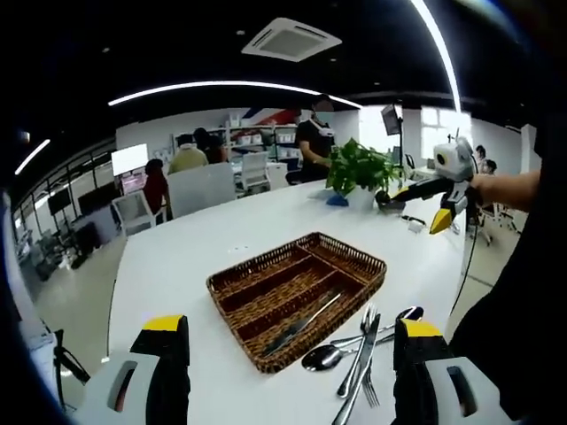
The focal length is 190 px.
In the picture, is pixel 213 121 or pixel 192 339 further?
pixel 213 121

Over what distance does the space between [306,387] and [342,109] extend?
704.4 centimetres

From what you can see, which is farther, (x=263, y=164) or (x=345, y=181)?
(x=263, y=164)

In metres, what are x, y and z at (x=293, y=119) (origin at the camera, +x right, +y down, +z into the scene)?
(-0.010, -3.610, 5.449)

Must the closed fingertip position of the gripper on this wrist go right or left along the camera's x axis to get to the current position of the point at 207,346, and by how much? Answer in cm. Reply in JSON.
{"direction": "left", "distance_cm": 15.7}

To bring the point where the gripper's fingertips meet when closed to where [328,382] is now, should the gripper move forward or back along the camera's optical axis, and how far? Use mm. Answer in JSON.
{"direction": "forward", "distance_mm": 87}

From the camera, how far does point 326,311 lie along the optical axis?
1.132ft

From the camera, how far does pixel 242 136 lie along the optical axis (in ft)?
15.23

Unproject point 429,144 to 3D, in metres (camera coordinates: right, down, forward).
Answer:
(3.660, -2.280, 3.700)

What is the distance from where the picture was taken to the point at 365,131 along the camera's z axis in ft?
16.77

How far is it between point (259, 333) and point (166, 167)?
5072 mm

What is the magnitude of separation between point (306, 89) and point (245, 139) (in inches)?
85.61

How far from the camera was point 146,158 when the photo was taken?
2.08 metres

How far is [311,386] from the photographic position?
0.683ft

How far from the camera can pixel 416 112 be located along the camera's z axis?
360.9 cm

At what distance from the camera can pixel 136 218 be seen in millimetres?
1425

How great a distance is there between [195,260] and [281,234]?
317 mm

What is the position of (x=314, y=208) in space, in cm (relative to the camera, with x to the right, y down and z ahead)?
(10.3, -10.0, 91.2)

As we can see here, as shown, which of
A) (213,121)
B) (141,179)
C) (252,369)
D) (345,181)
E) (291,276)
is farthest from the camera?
(213,121)

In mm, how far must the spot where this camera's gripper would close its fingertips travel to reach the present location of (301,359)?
214

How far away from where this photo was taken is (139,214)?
4.666ft

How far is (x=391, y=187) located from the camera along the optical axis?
4.155 ft

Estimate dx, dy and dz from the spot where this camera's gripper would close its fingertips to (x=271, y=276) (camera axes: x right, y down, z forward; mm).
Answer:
(-46, 54, 274)

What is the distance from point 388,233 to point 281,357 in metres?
0.58

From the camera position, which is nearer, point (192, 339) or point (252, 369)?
point (252, 369)

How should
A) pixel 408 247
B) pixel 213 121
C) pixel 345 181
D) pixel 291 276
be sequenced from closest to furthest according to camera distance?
pixel 291 276 → pixel 408 247 → pixel 345 181 → pixel 213 121

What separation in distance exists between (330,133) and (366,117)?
4.74m
